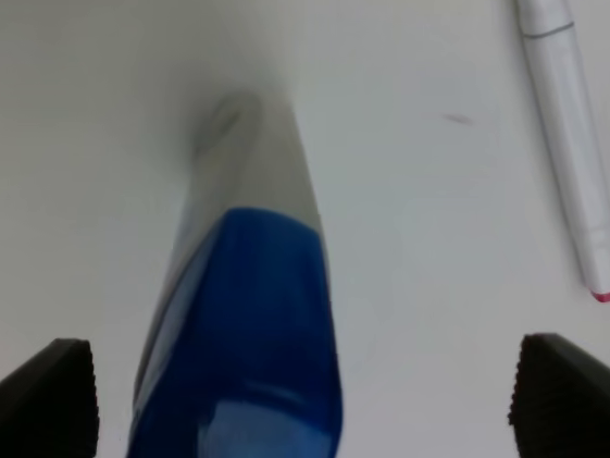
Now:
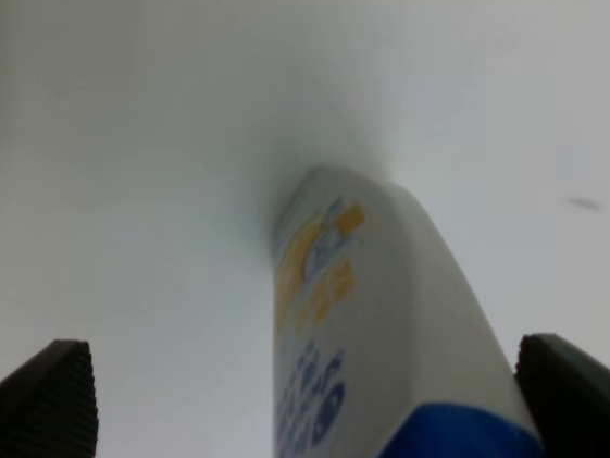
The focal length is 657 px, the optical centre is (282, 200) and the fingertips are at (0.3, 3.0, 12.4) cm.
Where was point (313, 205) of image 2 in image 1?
[221, 121]
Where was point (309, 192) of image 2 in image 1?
[220, 113]
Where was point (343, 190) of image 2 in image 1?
[238, 107]
